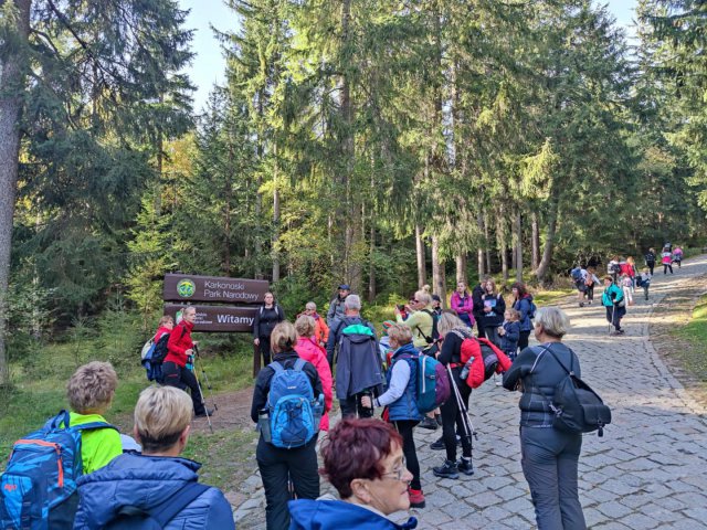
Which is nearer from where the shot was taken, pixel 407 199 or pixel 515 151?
pixel 407 199

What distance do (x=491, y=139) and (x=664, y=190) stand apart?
25842 millimetres

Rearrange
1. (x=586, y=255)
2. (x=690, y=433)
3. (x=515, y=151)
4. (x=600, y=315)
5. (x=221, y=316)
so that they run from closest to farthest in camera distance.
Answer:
1. (x=690, y=433)
2. (x=221, y=316)
3. (x=600, y=315)
4. (x=515, y=151)
5. (x=586, y=255)

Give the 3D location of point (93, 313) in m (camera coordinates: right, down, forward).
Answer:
(-13.60, 2.51, 25.00)

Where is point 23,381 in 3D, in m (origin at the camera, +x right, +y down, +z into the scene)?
(-7.80, 2.76, 11.31)

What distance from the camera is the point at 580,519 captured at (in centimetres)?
350

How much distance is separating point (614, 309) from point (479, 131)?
24.9ft

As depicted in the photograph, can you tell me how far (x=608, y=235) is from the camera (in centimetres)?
2884

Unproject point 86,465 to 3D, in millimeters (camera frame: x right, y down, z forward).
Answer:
(-1365, 1026, 2447)

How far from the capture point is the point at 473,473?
523 centimetres

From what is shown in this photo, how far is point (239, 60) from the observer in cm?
2158

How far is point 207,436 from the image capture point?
7.14 m

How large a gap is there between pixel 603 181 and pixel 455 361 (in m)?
22.1

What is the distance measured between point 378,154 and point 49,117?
27.3 feet

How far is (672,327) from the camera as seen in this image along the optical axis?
14.0 metres

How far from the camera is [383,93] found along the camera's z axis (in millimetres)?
14125

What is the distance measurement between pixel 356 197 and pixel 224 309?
4572 millimetres

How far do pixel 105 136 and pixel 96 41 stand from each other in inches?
92.2

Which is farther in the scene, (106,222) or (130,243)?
(130,243)

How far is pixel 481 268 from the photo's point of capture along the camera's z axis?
81.9 feet

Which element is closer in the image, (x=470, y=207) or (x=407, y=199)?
(x=407, y=199)

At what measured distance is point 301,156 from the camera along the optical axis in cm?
1367

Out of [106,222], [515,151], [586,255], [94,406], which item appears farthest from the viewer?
[586,255]
